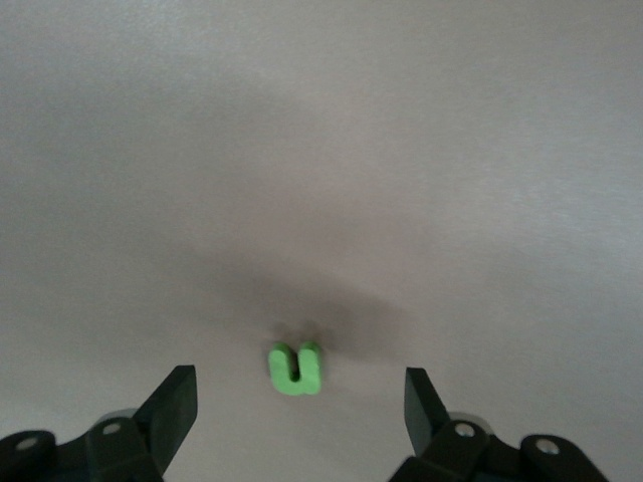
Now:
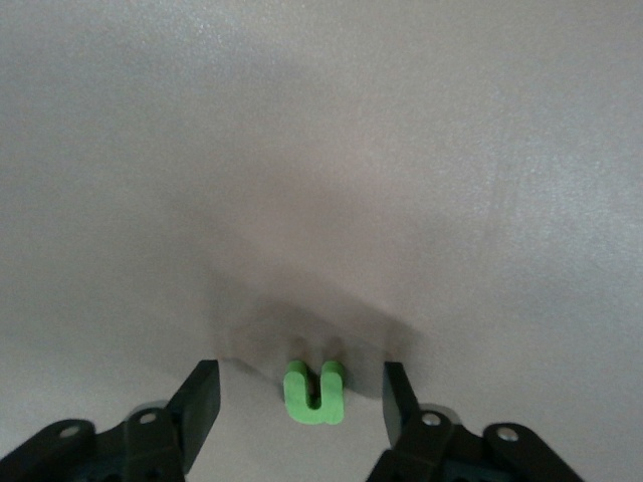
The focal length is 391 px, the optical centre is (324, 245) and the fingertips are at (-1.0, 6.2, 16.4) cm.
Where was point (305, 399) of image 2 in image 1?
[288, 373]
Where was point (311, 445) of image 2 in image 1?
[293, 411]
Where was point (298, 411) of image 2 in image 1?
[282, 384]
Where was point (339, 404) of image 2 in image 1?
[316, 377]
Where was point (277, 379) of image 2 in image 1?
[263, 355]
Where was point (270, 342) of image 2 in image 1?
[255, 325]
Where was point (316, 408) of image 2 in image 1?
[296, 381]
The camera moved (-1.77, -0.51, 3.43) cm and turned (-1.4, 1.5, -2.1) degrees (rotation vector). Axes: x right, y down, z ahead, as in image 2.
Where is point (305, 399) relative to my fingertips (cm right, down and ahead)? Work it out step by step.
Same point in image 1: (288, 373)
Lens distortion: small
With the camera's turn undone = (288, 373) rotated by (1.4, -1.5, 2.1) degrees = (273, 361)
Disparity in y = 361 - 399 = -38 px
Pixels from centre = 361 - 245 = 116 px
Depth = (focal length × move down - pixels from centre × move ahead) / disparity = (391 × (-0.51) - 116 × 3.43) / (-38) = (-199.41 - 397.88) / (-38) = -597.29 / (-38) = 15.7 cm
Right of the camera = (x - centre x) × depth / focal length = (305 - 324) × 15.7 / 391 = -0.8 cm
Down from the camera = (y - centre y) × depth / focal length = (399 - 245) × 15.7 / 391 = 6.2 cm
Offset = (right, down, depth) - fingertips = (-0.8, 6.2, 15.7) - (-1.0, 6.2, 16.4) = (0.2, 0.0, -0.7) cm
Between the fingers? yes
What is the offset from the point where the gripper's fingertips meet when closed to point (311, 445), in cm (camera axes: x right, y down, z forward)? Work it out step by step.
Same point in image 1: (293, 411)
Lens distortion: small
With the camera's turn undone = (293, 411) rotated by (1.4, -1.5, 2.1) degrees = (277, 399)
Disparity in y = 399 - 445 = -46 px
Pixels from centre = 399 - 245 = 154 px
Depth = (focal length × move down - pixels from centre × move ahead) / disparity = (391 × (-0.51) - 154 × 3.43) / (-46) = (-199.41 - 528.22) / (-46) = -727.63 / (-46) = 15.8 cm
Right of the camera = (x - centre x) × depth / focal length = (311 - 324) × 15.8 / 391 = -0.5 cm
Down from the camera = (y - centre y) × depth / focal length = (445 - 245) × 15.8 / 391 = 8.1 cm
Offset = (right, down, depth) - fingertips = (-0.5, 8.1, 15.8) - (-1.0, 6.2, 16.4) = (0.5, 1.9, -0.6) cm
Between the fingers? no
